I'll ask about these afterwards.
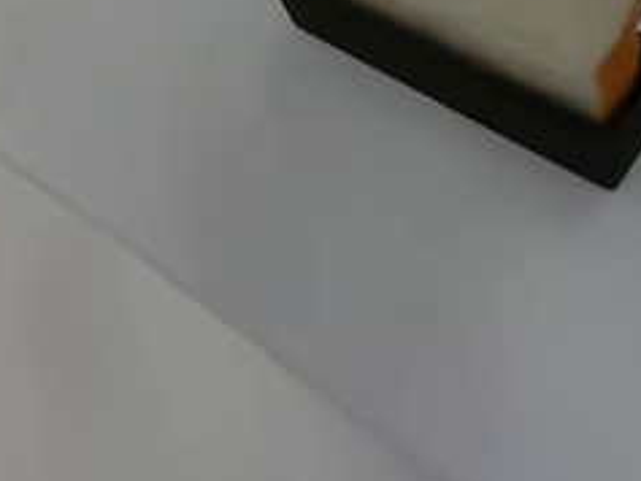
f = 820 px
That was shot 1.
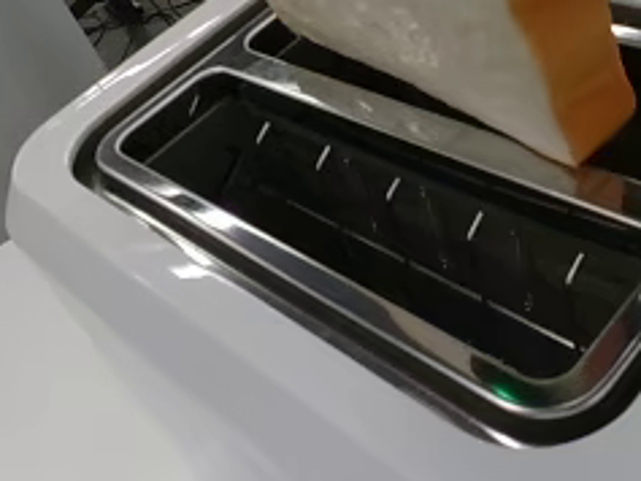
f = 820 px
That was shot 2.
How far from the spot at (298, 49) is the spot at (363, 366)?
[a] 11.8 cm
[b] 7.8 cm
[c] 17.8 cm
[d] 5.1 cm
a
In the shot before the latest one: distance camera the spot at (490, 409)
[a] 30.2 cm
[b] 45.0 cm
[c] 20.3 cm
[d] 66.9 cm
c
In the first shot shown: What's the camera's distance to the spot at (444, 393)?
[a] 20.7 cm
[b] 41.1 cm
a
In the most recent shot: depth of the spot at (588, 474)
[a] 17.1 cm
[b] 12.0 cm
b
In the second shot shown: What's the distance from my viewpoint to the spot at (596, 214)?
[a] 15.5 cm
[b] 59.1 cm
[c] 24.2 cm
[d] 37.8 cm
a
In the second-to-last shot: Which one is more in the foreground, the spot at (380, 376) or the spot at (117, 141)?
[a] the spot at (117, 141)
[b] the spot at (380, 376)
b
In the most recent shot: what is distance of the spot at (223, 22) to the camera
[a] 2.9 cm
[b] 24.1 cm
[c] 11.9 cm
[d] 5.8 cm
b
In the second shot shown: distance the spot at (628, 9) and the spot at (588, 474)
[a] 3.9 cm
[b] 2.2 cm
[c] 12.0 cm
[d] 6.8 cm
c
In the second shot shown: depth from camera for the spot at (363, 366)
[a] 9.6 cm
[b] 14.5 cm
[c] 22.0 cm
b
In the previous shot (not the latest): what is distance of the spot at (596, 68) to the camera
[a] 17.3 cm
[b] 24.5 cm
a
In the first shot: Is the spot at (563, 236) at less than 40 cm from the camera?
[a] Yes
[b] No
a
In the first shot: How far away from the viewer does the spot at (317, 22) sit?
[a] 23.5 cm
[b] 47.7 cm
a
